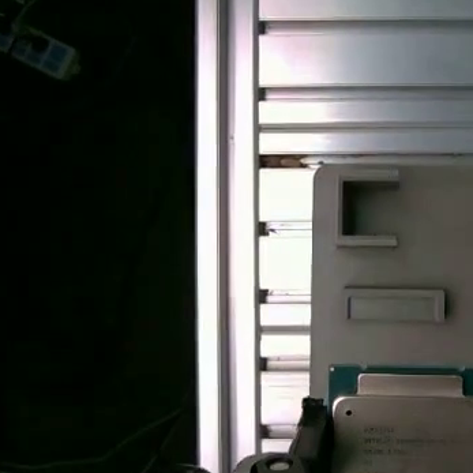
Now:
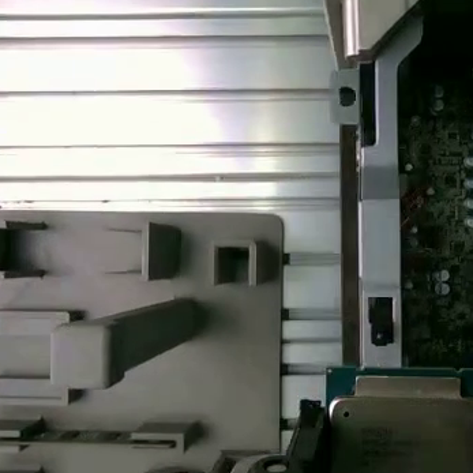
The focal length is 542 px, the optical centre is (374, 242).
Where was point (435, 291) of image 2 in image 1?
out of view
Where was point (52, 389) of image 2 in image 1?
hidden
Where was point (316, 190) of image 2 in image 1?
out of view
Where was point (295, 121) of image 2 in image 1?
out of view
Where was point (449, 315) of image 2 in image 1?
out of view
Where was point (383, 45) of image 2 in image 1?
out of view
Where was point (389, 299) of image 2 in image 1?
out of view
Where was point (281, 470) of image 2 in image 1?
on the gripper
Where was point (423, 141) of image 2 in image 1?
out of view
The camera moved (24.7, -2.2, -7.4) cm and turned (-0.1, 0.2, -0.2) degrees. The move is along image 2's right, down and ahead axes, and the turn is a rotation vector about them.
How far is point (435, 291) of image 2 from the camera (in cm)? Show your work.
Match in image 1: out of view, so can't triangulate
Depth: about 36.8 cm
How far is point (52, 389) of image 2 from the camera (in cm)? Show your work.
Match in image 1: hidden, so can't triangulate
Depth: about 37.1 cm
